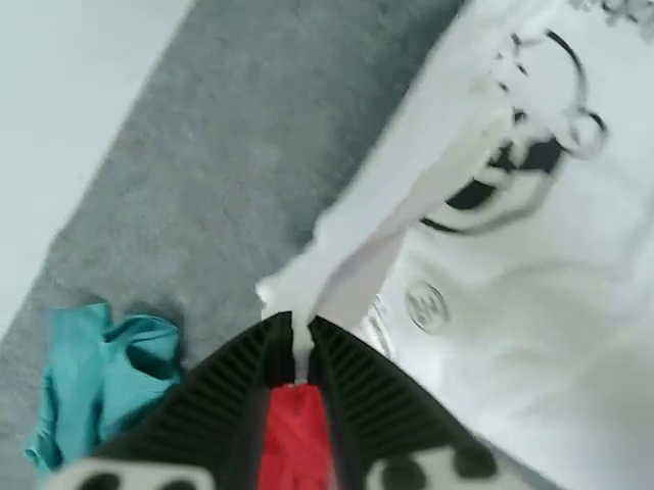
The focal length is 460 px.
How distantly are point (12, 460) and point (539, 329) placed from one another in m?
0.476

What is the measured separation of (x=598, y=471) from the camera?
252 millimetres

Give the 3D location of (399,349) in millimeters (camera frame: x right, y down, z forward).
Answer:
(47, 67, 298)

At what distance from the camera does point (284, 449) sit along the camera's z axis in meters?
0.275

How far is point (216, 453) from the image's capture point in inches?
3.17

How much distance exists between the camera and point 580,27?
0.874 ft

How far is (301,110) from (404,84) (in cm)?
7.5

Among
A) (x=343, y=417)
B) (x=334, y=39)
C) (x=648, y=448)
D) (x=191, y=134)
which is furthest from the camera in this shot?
(x=191, y=134)

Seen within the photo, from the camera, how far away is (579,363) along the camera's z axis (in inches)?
10.17

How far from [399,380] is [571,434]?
213mm

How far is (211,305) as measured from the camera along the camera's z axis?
356mm

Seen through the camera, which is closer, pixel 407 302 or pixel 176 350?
pixel 407 302

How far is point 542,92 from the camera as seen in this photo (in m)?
0.273

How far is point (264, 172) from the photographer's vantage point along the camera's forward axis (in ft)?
1.127

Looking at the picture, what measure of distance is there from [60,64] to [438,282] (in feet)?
1.022

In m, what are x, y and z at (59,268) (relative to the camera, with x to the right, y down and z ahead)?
(-0.242, 0.021, 0.422)

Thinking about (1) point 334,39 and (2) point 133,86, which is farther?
(2) point 133,86
